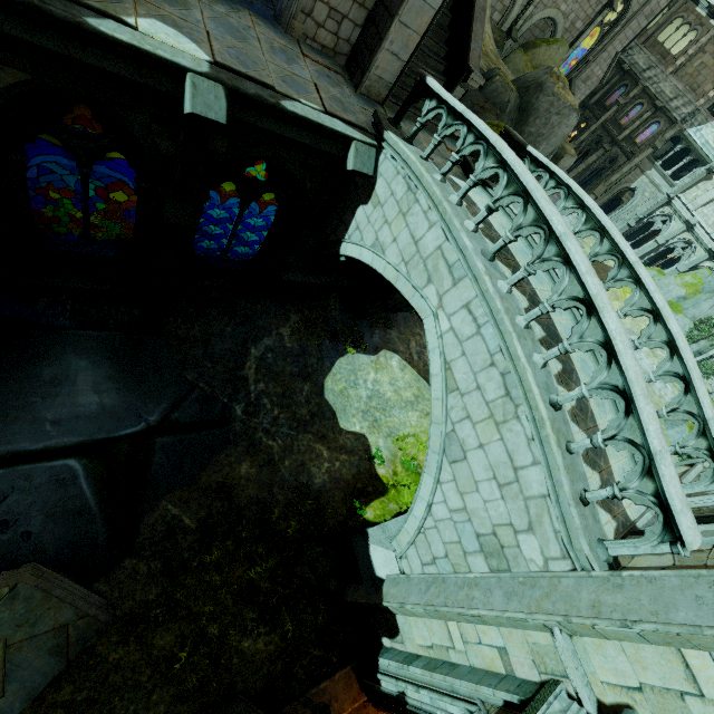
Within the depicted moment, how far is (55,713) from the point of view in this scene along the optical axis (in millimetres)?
5773

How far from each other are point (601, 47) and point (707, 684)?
38.9 m

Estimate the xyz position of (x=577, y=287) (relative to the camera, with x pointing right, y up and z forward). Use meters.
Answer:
(3.14, 0.99, 5.09)

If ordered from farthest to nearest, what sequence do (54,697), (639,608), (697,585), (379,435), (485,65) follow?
(485,65) → (379,435) → (54,697) → (639,608) → (697,585)

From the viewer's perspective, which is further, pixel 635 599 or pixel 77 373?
pixel 77 373

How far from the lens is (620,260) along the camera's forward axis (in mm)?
7203

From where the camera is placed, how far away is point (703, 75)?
29297 millimetres

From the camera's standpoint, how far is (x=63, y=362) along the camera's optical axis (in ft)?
27.8

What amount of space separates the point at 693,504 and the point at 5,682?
1204 cm

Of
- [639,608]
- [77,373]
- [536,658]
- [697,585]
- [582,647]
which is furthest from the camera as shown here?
[77,373]

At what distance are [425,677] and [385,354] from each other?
9439 mm

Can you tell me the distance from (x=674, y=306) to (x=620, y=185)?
12.3 meters

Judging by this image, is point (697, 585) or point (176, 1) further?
point (176, 1)

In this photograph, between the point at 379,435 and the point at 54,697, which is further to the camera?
the point at 379,435

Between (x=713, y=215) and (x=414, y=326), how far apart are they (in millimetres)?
33748

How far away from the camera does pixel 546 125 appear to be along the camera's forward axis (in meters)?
12.8

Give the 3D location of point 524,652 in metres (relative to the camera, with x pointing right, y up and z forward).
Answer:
(2.53, -4.44, 5.38)

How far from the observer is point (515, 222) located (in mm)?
5781

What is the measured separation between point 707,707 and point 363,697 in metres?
6.28

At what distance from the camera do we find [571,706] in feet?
15.2

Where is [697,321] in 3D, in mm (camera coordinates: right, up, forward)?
(28477, 2936, 29828)

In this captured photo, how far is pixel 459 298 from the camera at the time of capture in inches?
254

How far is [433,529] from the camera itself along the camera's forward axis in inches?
279
